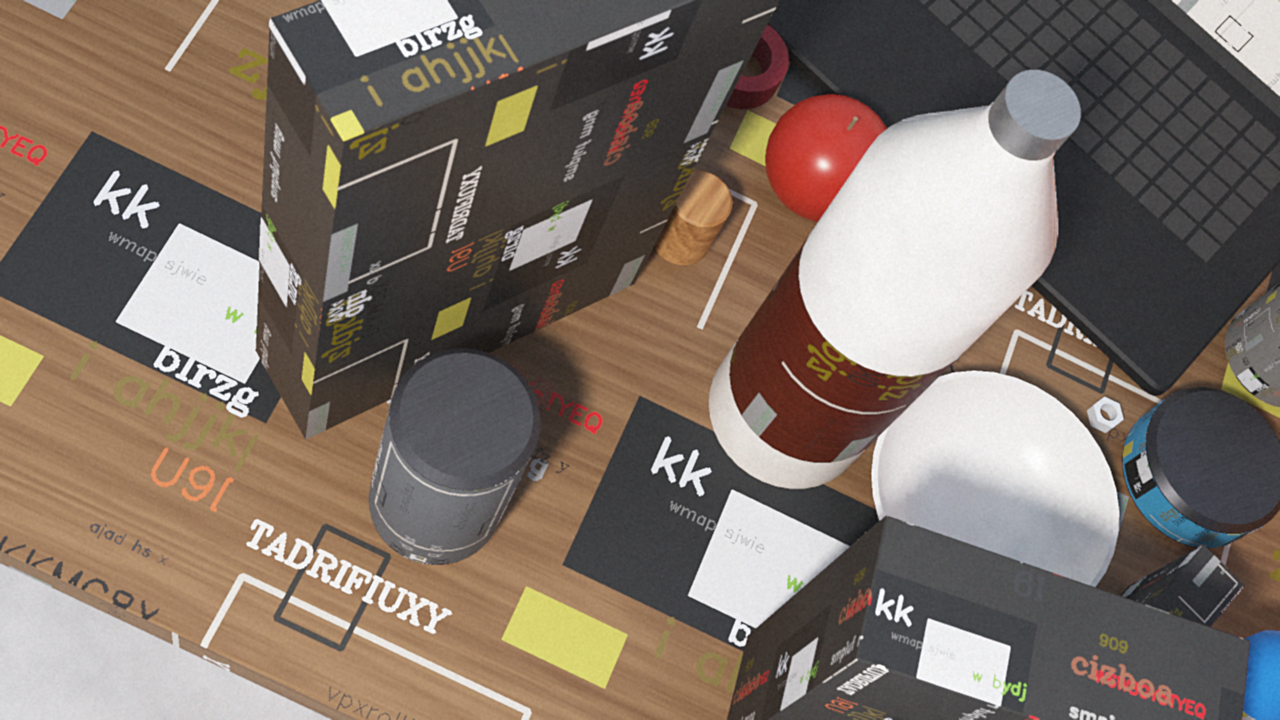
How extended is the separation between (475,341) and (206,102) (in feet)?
0.665

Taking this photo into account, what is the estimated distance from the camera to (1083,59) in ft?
3.343

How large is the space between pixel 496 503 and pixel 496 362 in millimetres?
65

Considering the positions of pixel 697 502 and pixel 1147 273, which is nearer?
pixel 697 502

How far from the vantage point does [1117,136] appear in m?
1.001

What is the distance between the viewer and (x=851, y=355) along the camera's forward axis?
28.77 inches

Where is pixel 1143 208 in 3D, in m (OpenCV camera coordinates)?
(0.299, -0.090, 0.985)

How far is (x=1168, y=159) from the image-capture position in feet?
3.291

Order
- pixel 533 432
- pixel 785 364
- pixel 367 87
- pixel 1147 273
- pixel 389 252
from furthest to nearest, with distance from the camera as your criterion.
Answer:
pixel 1147 273 > pixel 785 364 > pixel 533 432 > pixel 389 252 > pixel 367 87

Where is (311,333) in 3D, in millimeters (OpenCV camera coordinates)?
(-142, -11, 719)

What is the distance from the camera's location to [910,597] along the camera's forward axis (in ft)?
2.126

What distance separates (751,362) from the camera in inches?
31.94

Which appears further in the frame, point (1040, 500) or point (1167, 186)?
point (1167, 186)

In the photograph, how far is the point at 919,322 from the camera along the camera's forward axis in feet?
2.258

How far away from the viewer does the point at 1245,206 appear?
100.2 centimetres

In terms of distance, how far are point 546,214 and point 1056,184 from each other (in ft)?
1.244

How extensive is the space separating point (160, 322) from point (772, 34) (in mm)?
384
